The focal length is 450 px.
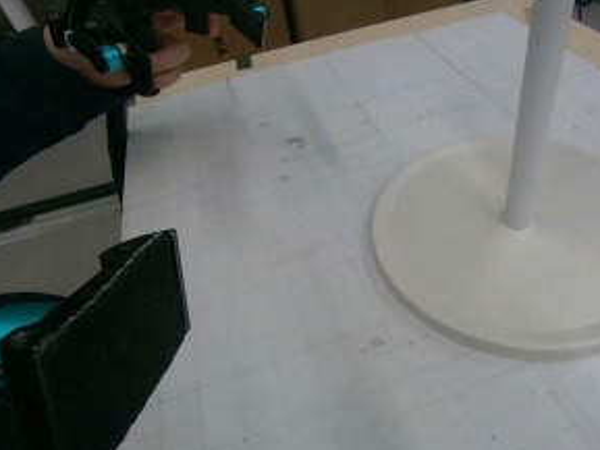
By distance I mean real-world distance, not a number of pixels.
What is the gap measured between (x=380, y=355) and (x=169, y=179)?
0.894 feet

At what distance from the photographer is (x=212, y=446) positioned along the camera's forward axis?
9.76 inches

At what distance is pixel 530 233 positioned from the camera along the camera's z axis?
0.953 feet

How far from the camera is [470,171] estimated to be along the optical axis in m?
0.351

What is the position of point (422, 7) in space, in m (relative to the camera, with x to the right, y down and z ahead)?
(0.493, -0.874, 1.762)

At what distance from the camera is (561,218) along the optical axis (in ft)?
0.963

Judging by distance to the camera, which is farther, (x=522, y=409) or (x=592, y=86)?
(x=592, y=86)

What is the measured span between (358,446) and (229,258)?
6.77 inches

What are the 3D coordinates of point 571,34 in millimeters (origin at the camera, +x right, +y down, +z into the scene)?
(346, -244, 537)

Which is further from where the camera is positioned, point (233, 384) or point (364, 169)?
point (364, 169)

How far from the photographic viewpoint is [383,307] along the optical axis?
288 millimetres

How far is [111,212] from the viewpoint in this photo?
1.516 meters

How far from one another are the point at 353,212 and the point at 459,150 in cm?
10.8

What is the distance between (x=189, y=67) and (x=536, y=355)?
1.853 metres

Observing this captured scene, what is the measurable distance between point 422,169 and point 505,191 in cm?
7.0

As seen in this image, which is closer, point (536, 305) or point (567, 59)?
point (536, 305)

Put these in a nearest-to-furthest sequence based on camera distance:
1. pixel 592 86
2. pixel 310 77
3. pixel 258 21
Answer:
pixel 258 21, pixel 592 86, pixel 310 77

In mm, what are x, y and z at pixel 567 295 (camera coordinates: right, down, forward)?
(158, 42, 249)

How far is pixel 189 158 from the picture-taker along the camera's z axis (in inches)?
18.02

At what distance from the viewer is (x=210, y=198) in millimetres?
407

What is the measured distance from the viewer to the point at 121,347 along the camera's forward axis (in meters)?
0.070

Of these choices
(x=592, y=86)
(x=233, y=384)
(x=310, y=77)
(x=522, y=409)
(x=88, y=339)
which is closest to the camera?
(x=88, y=339)

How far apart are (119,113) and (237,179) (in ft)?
0.583
